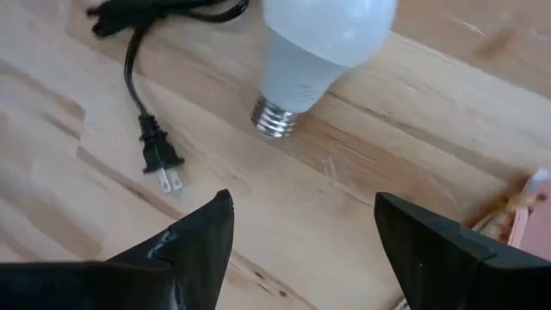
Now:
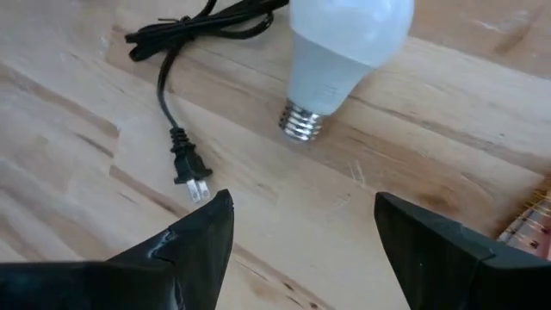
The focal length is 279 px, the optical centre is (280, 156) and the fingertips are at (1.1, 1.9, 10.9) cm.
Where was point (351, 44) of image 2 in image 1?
[325, 45]
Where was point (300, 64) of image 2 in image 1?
[274, 61]
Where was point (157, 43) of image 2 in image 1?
[123, 20]
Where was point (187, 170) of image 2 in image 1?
[156, 161]
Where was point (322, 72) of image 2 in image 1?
[296, 71]
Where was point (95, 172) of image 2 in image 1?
[62, 153]
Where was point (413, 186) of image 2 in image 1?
[384, 186]
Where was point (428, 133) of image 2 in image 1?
[402, 134]
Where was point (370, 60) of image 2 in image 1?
[345, 61]
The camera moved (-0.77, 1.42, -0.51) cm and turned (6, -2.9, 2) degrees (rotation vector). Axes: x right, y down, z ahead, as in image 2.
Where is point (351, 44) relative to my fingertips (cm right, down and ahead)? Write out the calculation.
Match in image 1: (325, 45)
Lens distortion: small
With the camera's turn undone = (325, 45) rotated by (-6, 2.9, -2) degrees = (334, 75)
Disparity in y = 75 - 44 = 31 px
Pixels from centre = 75 - 156 = -81 px
Depth = (focal length * move down - pixels from centre * move ahead) / disparity = (279 * 1.42 - (-81) * (-0.51)) / 31 = (396.18 - 41.31) / 31 = 354.87 / 31 = 11.4 cm
Right of the camera = (x - centre x) * depth / focal length = (351 - 280) * 11.4 / 279 = 2.9 cm
Down from the camera = (y - centre y) * depth / focal length = (44 - 156) * 11.4 / 279 = -4.6 cm
Offset = (right, down, depth) - fingertips = (2.9, -4.6, 11.4) - (1.1, 1.9, 10.9) = (1.8, -6.5, 0.5) cm
Would the fingertips close on that exact spot? no
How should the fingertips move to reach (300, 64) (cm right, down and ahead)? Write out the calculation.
Match in image 1: (274, 61)
Lens distortion: small
With the camera's turn undone = (274, 61) rotated by (-6, 2.9, -2) degrees = (285, 93)
Disparity in y = 93 - 64 = 29 px
Pixels from centre = 93 - 156 = -63 px
Depth = (focal length * move down - pixels from centre * move ahead) / disparity = (279 * 1.42 - (-63) * (-0.51)) / 29 = (396.18 - 32.13) / 29 = 364.05 / 29 = 12.6 cm
Right of the camera = (x - centre x) * depth / focal length = (300 - 280) * 12.6 / 279 = 0.9 cm
Down from the camera = (y - centre y) * depth / focal length = (64 - 156) * 12.6 / 279 = -4.2 cm
Offset = (right, down, depth) - fingertips = (0.9, -4.2, 12.6) - (1.1, 1.9, 10.9) = (-0.2, -6.1, 1.7) cm
Would the fingertips close on that exact spot? no
